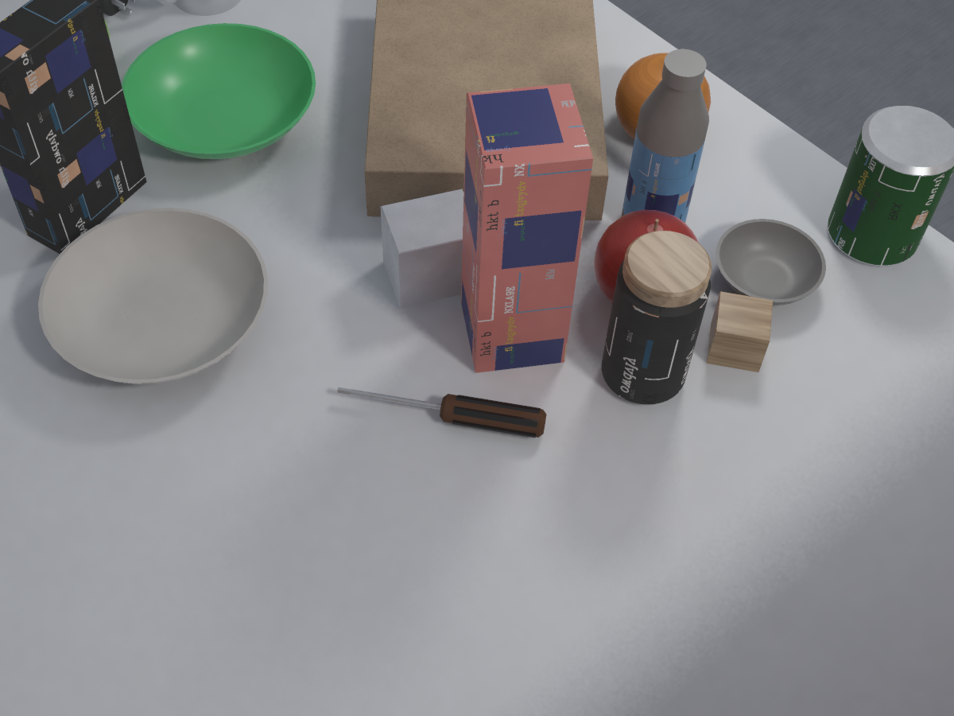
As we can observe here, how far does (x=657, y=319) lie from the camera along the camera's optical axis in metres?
0.832

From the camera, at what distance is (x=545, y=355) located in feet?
3.041

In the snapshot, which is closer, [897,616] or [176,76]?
[897,616]

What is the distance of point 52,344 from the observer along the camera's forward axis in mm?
894

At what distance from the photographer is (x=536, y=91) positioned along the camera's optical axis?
2.630ft

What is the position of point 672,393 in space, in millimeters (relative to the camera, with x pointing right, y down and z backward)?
(142, 26, -909)

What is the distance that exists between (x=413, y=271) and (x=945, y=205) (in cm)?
134.2

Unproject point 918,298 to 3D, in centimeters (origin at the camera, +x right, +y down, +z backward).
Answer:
(34.8, -4.7, -98.6)

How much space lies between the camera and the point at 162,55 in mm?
1087

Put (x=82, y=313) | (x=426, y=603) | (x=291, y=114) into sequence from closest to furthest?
(x=426, y=603) < (x=82, y=313) < (x=291, y=114)

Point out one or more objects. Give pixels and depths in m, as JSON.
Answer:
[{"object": "can", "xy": [892, 184], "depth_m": 0.931}]

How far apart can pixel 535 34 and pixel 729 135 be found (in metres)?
0.190

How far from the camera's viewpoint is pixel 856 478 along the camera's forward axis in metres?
0.886

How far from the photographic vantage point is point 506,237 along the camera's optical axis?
32.03 inches

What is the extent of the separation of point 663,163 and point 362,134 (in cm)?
28.0

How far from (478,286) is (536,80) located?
10.59 inches

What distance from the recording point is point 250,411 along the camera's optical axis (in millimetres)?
905

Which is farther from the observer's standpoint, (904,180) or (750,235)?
(750,235)
